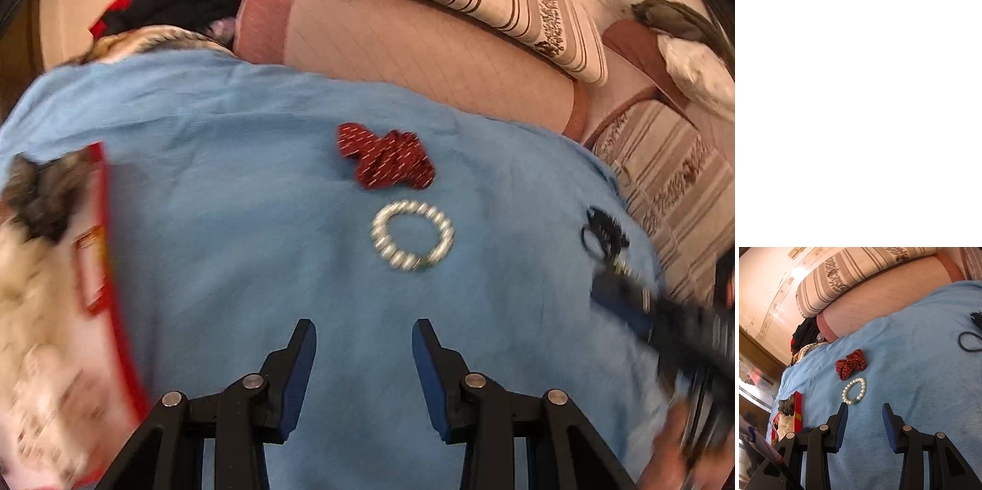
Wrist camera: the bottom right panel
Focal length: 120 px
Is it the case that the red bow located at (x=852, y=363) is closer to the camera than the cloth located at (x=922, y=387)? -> no
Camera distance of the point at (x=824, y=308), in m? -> That's 0.492 m.
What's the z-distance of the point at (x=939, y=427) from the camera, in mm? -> It's about 117 mm away.
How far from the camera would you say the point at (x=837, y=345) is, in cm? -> It's about 50.3 cm away.
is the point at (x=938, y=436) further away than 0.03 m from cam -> yes
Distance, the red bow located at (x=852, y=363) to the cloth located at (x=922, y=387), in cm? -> Best guess: 18.1 cm.
